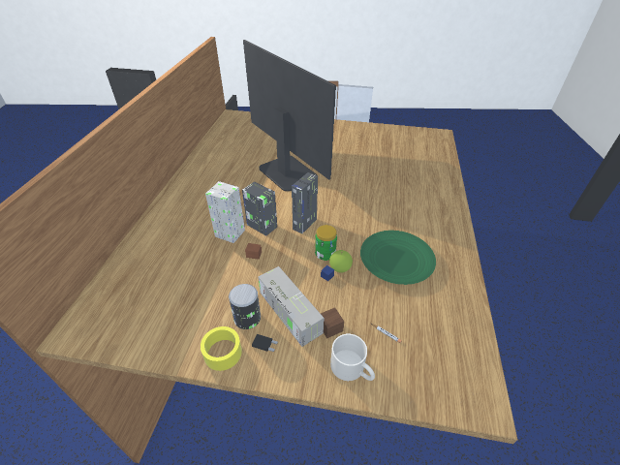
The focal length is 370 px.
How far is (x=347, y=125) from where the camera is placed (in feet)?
6.158

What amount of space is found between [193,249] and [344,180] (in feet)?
2.159

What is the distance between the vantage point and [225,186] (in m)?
1.176

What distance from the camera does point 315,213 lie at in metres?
1.315

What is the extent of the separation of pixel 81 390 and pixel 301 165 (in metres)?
1.112

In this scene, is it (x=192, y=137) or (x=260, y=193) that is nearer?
(x=260, y=193)

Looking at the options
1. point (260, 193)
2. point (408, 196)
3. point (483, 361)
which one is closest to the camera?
point (483, 361)

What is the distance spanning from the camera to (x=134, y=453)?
1.515 m

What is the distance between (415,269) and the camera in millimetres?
1170

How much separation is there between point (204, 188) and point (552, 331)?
6.446ft

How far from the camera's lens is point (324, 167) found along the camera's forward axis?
1.313 m

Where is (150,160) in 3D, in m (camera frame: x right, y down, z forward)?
(-0.581, -0.263, 1.365)

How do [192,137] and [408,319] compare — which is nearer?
[408,319]

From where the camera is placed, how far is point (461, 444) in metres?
1.627

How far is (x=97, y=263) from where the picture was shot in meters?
1.151

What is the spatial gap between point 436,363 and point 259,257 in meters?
0.601

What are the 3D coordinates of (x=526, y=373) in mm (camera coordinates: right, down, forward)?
(1080, 703, 1867)
